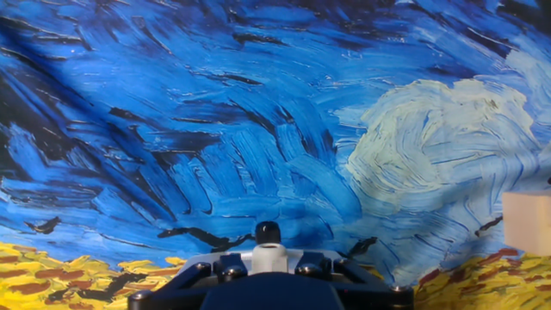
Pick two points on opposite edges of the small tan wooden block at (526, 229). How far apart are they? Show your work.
Actual size ~ 6.1 cm
Endpoints: (526, 192), (526, 251)
Size in the image = 251 - 192 = 59 px
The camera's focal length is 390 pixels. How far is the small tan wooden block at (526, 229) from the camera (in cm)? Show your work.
Distance from the camera = focal length * actual size / size in the image = 390 * 6.1 / 59 = 40.3 cm
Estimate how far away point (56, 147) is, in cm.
42.8
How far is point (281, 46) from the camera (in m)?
0.443
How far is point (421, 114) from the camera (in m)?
0.448
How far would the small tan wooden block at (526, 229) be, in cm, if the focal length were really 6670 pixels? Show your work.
Distance from the camera = focal length * actual size / size in the image = 6670 * 6.1 / 59 = 689.6 cm
